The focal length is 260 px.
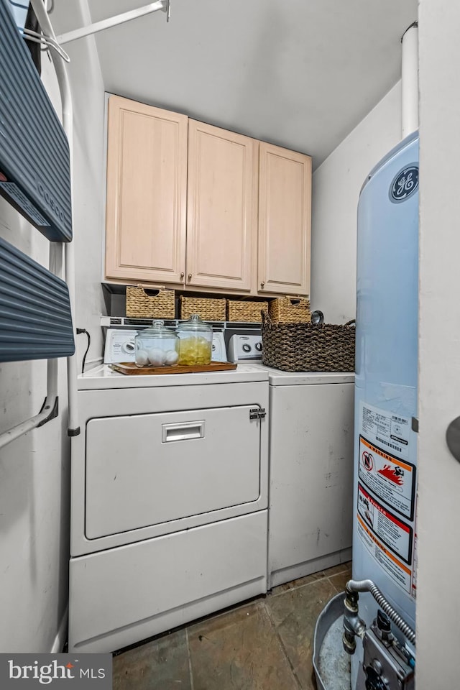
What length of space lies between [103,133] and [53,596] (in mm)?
2167

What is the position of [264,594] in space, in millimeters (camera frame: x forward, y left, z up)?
(1110, -151, -1080)

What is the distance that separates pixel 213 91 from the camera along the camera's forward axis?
5.04 ft

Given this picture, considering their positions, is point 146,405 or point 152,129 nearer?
point 146,405

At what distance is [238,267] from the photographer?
70.7 inches

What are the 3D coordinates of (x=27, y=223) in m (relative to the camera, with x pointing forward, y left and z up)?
(0.66, 0.52, 0.31)

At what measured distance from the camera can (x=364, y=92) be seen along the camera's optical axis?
1.53 m

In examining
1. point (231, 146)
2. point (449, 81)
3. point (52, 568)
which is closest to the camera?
point (449, 81)

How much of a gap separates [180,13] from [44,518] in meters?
2.08

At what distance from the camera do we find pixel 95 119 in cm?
129

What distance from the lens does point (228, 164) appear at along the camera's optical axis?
176 centimetres

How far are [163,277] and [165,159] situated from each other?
73 cm

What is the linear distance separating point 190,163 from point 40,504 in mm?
1904

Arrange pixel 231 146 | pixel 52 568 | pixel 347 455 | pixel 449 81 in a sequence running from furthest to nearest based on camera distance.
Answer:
pixel 231 146 > pixel 347 455 > pixel 52 568 > pixel 449 81

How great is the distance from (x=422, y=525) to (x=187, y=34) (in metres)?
2.02

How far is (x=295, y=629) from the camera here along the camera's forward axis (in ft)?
3.21

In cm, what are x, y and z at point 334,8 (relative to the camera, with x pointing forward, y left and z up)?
(114, -47, 150)

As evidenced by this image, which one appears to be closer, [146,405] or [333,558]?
[146,405]

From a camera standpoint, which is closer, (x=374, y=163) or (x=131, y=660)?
(x=131, y=660)

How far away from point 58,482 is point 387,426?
1.02 metres

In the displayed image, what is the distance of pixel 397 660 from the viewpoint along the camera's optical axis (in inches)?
19.9

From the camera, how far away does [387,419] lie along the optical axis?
2.07 feet

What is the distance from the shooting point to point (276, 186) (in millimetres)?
1878
